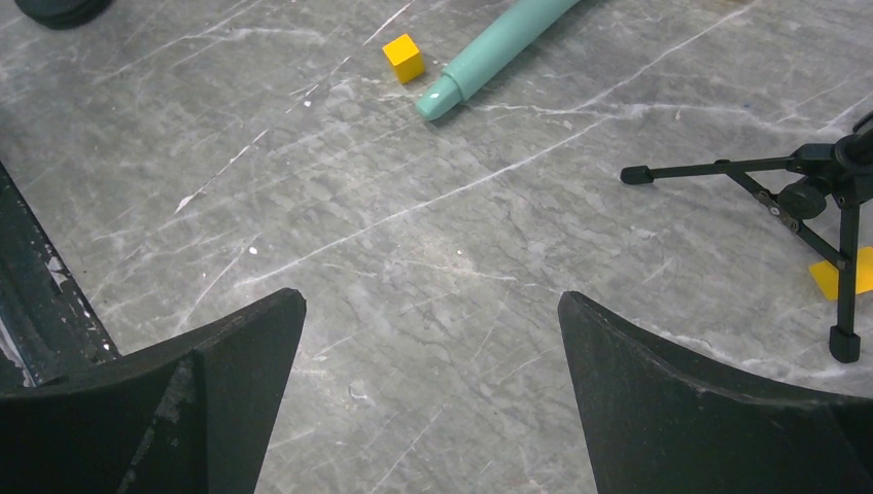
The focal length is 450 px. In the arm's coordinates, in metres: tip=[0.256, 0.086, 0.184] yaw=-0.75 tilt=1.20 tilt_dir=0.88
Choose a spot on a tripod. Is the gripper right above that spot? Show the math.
Tripod: at (804, 189)
Spot straight below the gripper: (476, 350)
Offset right in the image ~ 0.188 m
Offset up in the image ~ 0.075 m
Image right, in the arm's axes = (cos(yaw), sin(yaw)) = (cos(-0.75), sin(-0.75)) = (0.732, -0.682)
Image up, in the arm's axes = (-sin(yaw), cos(yaw)) = (0.682, 0.732)
Move = offset right * image right + offset up * image up = 0.188 * (0.732, -0.682) + 0.075 * (0.682, 0.732) = (0.189, -0.073) m
Target = tip + move = (0.256, 0.086) + (0.189, -0.073) = (0.445, 0.013) m
Length of the move = sqrt(0.189**2 + (-0.073)**2) = 0.203 m
Lined up (within 0.02 m)? 0.203 >= 0.02, so no
